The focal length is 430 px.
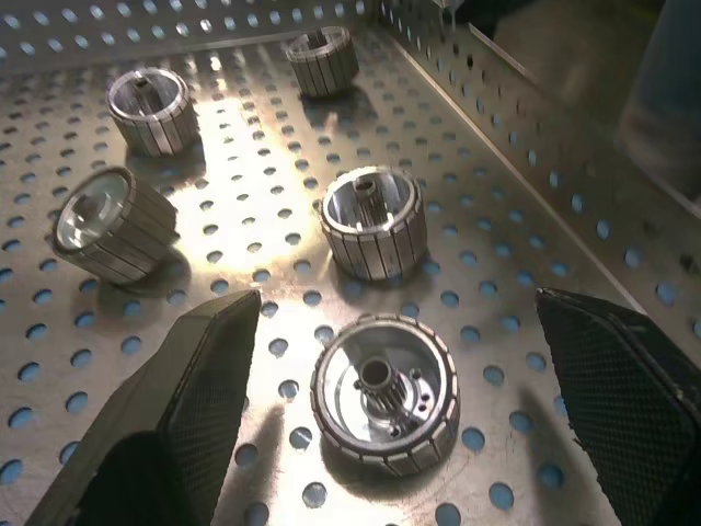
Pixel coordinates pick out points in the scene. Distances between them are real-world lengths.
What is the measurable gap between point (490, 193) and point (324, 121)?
0.330 ft

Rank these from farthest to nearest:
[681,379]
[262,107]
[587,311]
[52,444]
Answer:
[262,107]
[52,444]
[587,311]
[681,379]

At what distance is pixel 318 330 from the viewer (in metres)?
0.15

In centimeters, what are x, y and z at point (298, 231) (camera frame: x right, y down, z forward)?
(-2.1, -1.4, 18.4)

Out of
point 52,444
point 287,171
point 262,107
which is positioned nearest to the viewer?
point 52,444

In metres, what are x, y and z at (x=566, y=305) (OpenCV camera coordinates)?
(0.047, 0.009, 0.091)

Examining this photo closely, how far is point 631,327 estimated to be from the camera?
7.4 cm

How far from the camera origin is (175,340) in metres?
0.07

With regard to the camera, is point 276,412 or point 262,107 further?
point 262,107

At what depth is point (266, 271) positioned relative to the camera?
171mm

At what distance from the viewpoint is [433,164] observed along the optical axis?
0.21 m

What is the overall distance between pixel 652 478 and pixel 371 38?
0.30 m

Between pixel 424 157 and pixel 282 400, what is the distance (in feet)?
0.45

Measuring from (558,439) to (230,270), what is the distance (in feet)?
0.42

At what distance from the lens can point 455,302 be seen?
0.505 feet

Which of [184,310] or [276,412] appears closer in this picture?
[276,412]

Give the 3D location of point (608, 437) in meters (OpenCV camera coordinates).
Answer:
(0.047, 0.031, 0.076)

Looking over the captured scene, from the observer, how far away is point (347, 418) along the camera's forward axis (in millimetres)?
113

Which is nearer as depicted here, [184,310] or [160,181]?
[184,310]

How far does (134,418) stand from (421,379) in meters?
0.08

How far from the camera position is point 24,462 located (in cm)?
12.5

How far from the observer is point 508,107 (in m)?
0.19

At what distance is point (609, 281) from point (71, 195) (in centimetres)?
20.6
